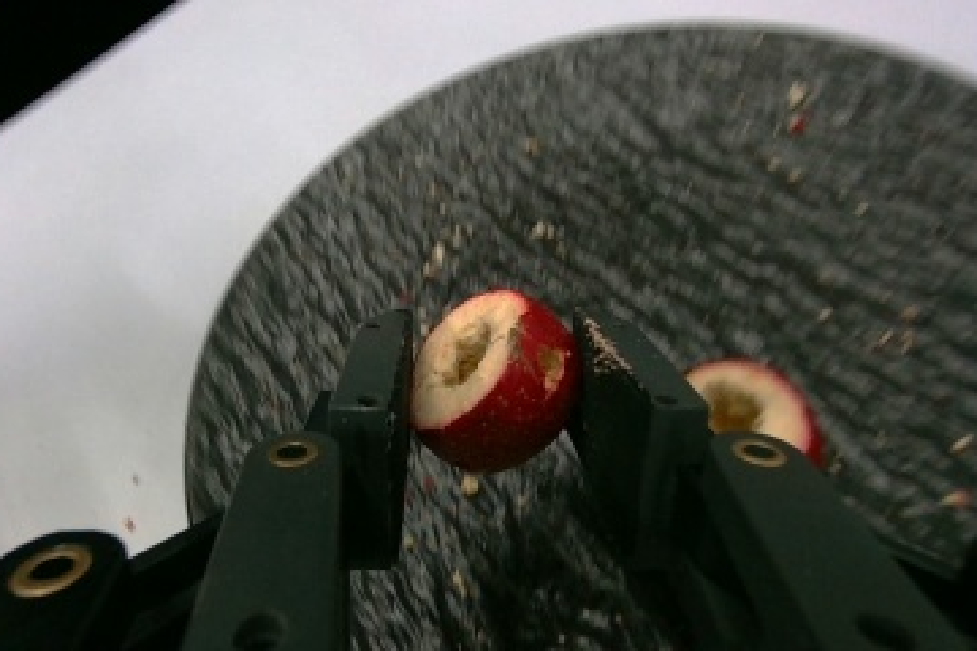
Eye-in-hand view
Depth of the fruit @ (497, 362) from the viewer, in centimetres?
The depth is 8.8 centimetres.
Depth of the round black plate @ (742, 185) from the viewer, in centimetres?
The depth is 15.2 centimetres.
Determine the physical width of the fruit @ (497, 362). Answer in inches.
Best guess: 1.1 inches.
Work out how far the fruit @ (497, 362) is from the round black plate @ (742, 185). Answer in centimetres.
Approximately 10.2 centimetres.
